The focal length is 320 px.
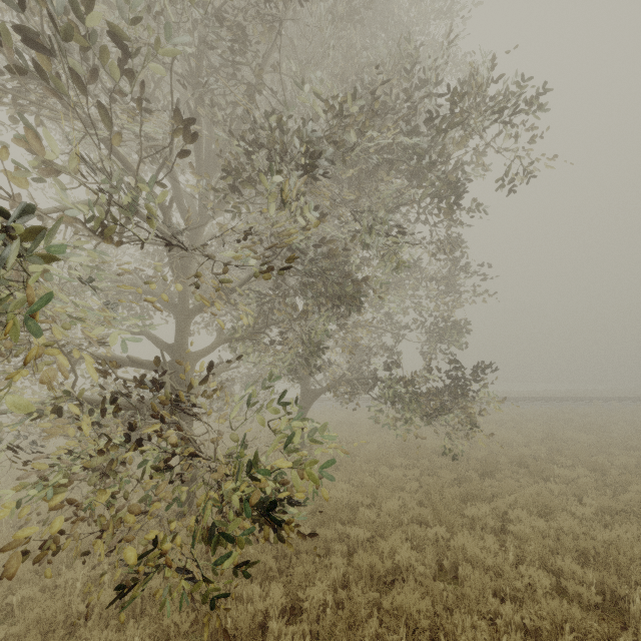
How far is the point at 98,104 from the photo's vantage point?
124 inches

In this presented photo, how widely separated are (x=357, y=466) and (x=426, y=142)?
953 centimetres

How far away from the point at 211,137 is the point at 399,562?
379 inches

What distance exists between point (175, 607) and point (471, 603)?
14.2ft

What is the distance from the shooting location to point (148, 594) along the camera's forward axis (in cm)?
518

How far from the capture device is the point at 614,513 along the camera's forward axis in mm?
7762

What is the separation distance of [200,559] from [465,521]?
19.1 ft

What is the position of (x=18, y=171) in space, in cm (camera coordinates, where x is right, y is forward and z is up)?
(-250, 265, 123)

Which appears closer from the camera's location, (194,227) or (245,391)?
(245,391)

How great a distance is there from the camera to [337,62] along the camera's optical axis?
8148 millimetres

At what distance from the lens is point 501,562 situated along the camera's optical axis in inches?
226

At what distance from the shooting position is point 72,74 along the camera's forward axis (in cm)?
294

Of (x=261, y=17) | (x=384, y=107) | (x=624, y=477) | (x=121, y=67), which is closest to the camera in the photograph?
(x=121, y=67)

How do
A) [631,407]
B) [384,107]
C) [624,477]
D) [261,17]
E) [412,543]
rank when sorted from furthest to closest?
1. [631,407]
2. [624,477]
3. [412,543]
4. [384,107]
5. [261,17]

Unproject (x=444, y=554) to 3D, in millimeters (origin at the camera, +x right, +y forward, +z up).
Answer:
(2391, 6195, -4521)

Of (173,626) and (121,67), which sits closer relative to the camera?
(121,67)

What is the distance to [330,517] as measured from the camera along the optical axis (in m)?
7.38

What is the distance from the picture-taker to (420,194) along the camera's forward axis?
23.4ft

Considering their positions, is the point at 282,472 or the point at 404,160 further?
the point at 404,160

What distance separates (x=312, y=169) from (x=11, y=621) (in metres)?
8.05

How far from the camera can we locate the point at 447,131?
5238 mm
